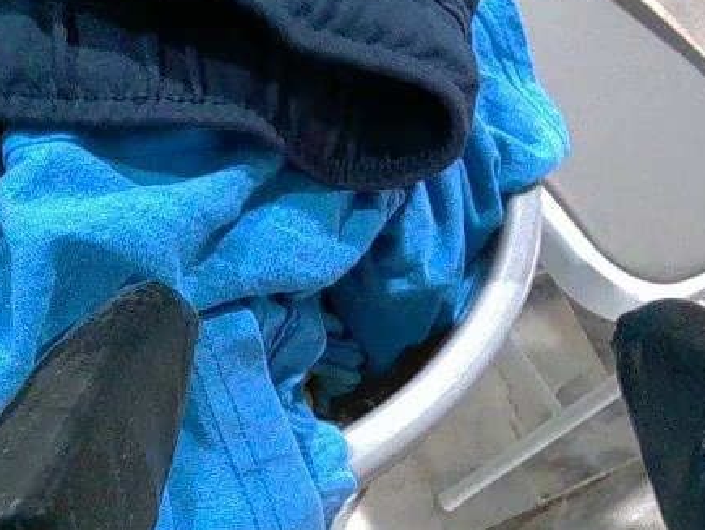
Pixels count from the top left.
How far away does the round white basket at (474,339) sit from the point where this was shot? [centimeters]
21.0 cm

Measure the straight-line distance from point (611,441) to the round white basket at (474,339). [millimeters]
781 mm

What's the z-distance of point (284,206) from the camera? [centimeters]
16.5 cm

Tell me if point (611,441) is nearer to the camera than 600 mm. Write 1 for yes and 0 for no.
0

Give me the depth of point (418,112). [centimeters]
17.1 cm

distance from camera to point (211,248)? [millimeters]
153 mm

